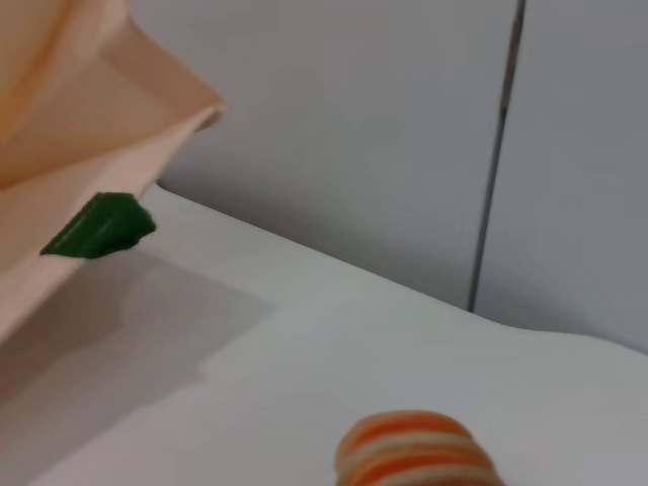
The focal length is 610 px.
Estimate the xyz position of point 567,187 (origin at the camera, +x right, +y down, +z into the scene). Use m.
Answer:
(0.128, -0.031, 0.335)

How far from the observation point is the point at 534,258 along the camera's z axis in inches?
14.46

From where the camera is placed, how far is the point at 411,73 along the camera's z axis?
0.361 m

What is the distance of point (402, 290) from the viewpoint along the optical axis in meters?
0.408

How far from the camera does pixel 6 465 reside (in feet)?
0.933

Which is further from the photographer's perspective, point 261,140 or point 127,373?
point 261,140

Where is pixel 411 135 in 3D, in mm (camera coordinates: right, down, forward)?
(50, -68, 379)

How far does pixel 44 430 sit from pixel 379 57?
10.76 inches

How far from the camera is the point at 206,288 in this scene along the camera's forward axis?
412mm

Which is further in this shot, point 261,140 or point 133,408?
point 261,140

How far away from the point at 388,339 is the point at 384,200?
100 millimetres

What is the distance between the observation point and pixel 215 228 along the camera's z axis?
0.486 m

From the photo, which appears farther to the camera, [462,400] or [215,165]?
[215,165]

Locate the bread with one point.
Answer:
[416, 456]

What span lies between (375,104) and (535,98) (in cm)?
10.2

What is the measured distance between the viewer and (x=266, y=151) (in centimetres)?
46.2

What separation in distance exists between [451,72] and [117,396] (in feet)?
0.827

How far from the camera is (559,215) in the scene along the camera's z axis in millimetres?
346
